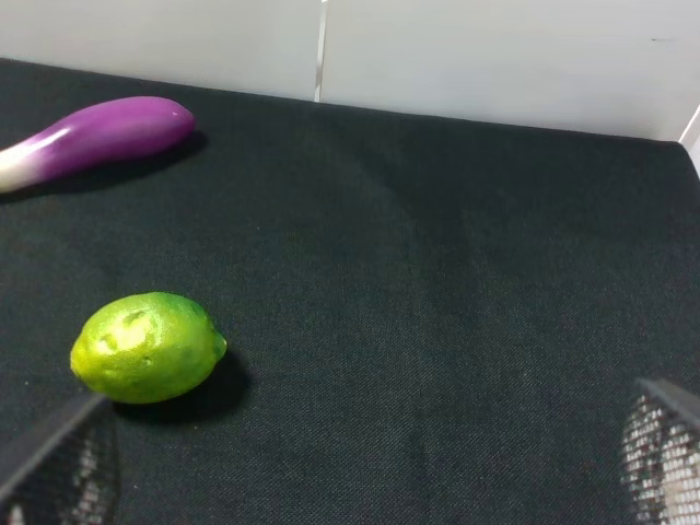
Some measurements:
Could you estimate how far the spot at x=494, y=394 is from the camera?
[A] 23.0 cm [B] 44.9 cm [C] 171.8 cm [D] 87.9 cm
[B] 44.9 cm

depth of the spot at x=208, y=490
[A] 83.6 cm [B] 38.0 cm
[B] 38.0 cm

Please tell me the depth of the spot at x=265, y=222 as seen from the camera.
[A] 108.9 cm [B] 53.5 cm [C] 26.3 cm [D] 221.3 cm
[B] 53.5 cm

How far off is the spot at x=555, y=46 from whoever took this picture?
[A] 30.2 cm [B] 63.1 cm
[B] 63.1 cm

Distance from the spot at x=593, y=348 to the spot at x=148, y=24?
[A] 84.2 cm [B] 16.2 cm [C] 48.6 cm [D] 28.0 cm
[C] 48.6 cm

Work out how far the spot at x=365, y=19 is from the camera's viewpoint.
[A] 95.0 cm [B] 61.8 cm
[B] 61.8 cm

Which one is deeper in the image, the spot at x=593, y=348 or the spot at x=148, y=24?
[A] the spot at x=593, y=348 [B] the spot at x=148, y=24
[B] the spot at x=148, y=24

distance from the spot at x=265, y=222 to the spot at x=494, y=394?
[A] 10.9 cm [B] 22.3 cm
[B] 22.3 cm

